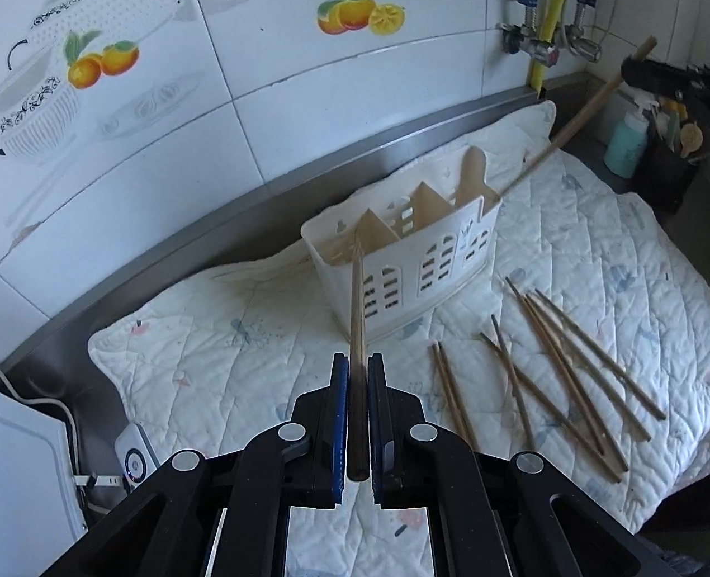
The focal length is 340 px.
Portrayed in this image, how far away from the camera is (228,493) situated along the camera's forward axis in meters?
0.062

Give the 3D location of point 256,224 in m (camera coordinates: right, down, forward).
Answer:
(-0.109, -0.070, 0.366)

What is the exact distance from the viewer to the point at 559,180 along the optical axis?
1.517ft

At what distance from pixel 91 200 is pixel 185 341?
0.672 feet

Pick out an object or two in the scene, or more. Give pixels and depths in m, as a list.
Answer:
- quilted mat (223, 363): 0.372 m
- teal bottle (628, 145): 0.414 m
- brown chopstick (357, 302): 0.164 m
- white slotted utensil holder (430, 263): 0.303 m

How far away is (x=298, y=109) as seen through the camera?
0.315m

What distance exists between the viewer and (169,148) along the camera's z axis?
271 millimetres

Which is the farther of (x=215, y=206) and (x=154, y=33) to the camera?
(x=215, y=206)

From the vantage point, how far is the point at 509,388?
31.7 cm

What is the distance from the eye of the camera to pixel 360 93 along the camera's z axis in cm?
33.5

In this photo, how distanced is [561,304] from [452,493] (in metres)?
0.378

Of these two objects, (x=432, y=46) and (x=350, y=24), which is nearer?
(x=350, y=24)

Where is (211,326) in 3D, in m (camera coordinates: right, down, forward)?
(-0.176, 0.047, 0.396)

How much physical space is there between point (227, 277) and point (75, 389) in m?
0.321

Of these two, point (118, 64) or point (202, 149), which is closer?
point (118, 64)

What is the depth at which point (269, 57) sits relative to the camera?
25.7 cm

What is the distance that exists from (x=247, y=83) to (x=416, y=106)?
0.216 m

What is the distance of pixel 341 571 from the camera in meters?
0.240
